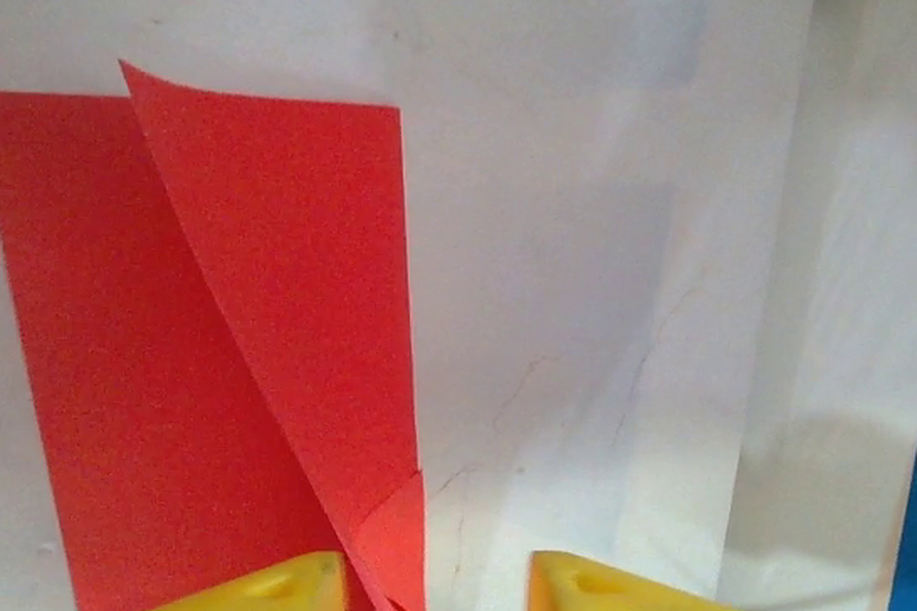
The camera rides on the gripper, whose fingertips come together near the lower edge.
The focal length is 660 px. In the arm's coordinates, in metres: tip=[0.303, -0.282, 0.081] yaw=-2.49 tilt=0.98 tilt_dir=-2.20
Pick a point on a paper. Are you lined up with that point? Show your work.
Paper: pixel (224, 360)
Going straight down, the gripper lands at: (173, 481)
Offset right in the image ≈ 0.013 m
Offset up in the image ≈ 0.022 m
Image right, in the arm's axes = (cos(yaw), sin(yaw)) = (cos(-2.49), sin(-2.49)) = (-0.795, -0.606)
Image up, in the arm's axes = (-sin(yaw), cos(yaw)) = (0.606, -0.795)
Move = offset right · image right + offset up · image up = 0.013 · (-0.795, -0.606) + 0.022 · (0.606, -0.795) = (0.003, -0.025) m
New position = tip + move = (0.303, -0.282) + (0.003, -0.025) = (0.306, -0.307) m
Length of the move = √(0.003² + (-0.025)²) = 0.025 m
Lined up (within 0.02 m)? 0.025 ≥ 0.02, so no
